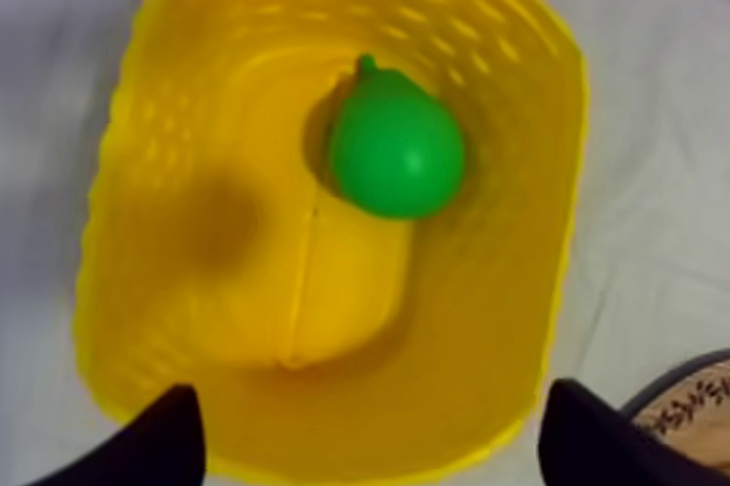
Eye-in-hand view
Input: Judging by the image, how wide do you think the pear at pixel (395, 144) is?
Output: 2.5 inches.
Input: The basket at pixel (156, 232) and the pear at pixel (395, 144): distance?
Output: 4.6 inches.
